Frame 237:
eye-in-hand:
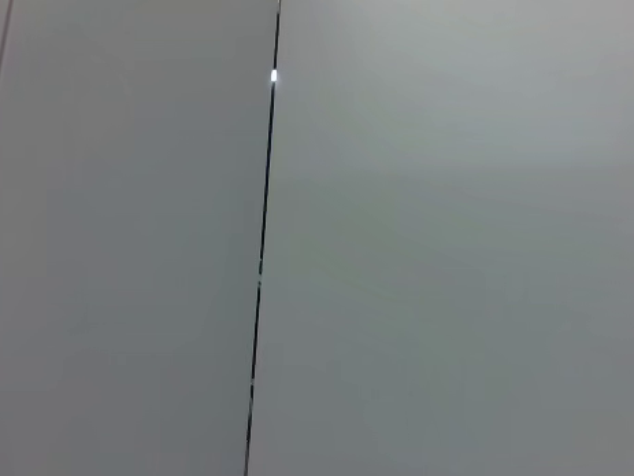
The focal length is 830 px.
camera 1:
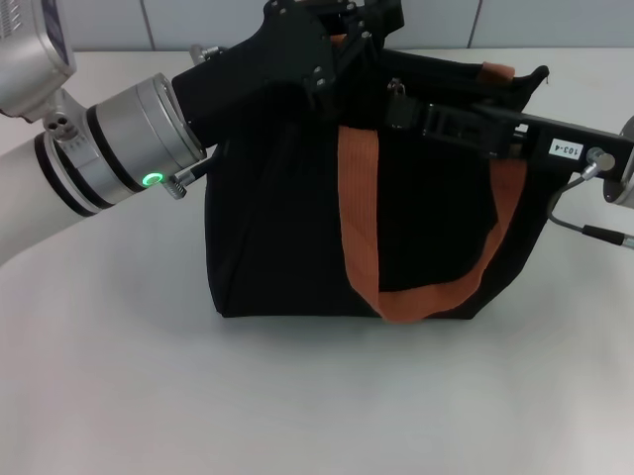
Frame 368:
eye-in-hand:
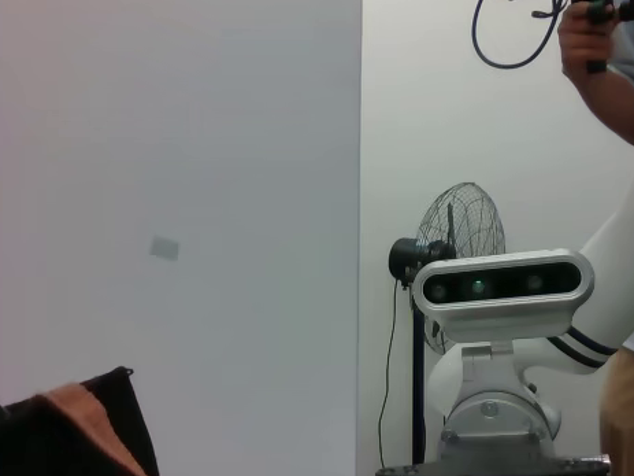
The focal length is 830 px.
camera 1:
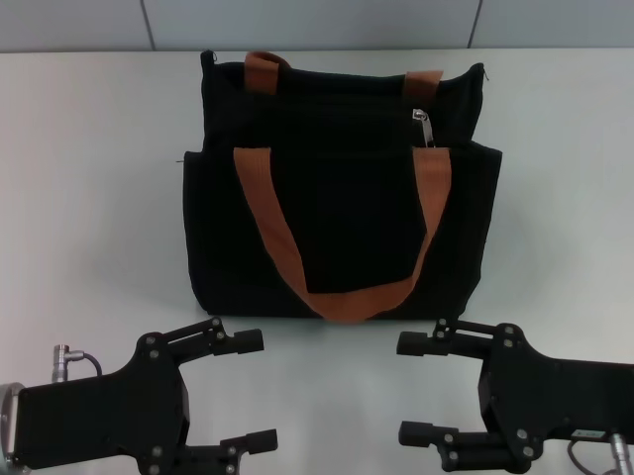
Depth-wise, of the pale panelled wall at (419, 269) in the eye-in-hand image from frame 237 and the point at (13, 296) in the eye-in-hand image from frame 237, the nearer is the point at (13, 296) in the eye-in-hand image from frame 237.
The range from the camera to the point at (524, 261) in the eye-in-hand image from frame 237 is 78.1 centimeters.
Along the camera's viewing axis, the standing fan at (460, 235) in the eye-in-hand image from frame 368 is 240.4 centimeters out.
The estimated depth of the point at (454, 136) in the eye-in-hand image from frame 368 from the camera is 243.1 centimeters.
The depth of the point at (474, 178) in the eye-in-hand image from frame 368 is 242.3 centimeters.
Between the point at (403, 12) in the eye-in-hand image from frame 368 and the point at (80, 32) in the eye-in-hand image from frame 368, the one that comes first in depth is the point at (80, 32) in the eye-in-hand image from frame 368.
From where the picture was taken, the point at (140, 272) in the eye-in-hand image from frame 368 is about 87.3 centimeters away.
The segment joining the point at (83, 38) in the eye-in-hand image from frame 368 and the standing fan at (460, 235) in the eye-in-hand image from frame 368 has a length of 166.6 centimeters.
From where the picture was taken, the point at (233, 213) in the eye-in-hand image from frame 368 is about 86.6 centimeters away.
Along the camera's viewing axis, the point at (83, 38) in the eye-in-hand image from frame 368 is 88.8 centimeters out.
